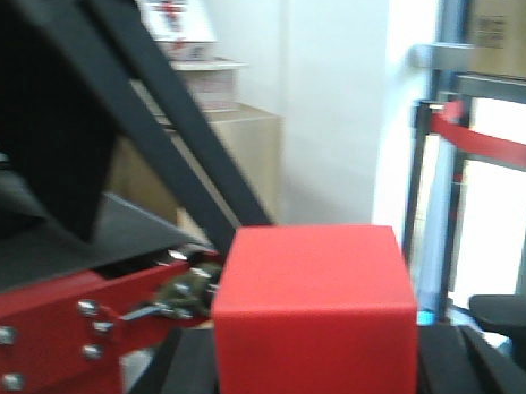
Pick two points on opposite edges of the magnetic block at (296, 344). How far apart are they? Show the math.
True span ≈ 3.3 cm
Endpoints: (216, 346), (418, 343)
Span in pixels = √((418 - 216)² + (346 - 343)²) = 202 px
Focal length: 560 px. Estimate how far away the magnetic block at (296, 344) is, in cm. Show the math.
Depth = focal length · true span / span in pixels = 560 · 3.3 / 202 = 9.1 cm
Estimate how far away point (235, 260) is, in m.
0.102
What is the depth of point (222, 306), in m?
0.088
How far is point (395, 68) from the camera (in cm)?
169.6
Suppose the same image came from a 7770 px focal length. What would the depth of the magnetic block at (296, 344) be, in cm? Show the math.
Depth = focal length · true span / span in pixels = 7770 · 3.3 / 202 = 126.9 cm
